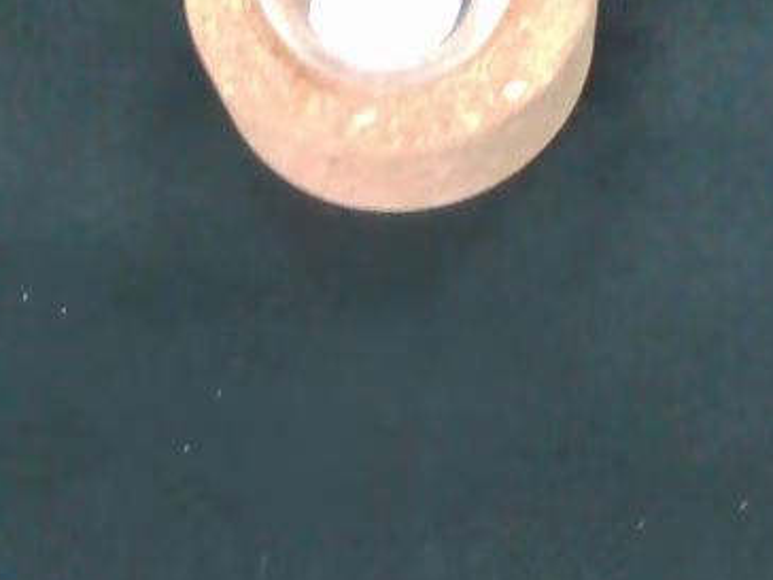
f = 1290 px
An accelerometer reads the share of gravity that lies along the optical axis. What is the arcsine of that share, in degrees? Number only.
71
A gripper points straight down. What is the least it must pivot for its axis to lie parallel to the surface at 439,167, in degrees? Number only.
0
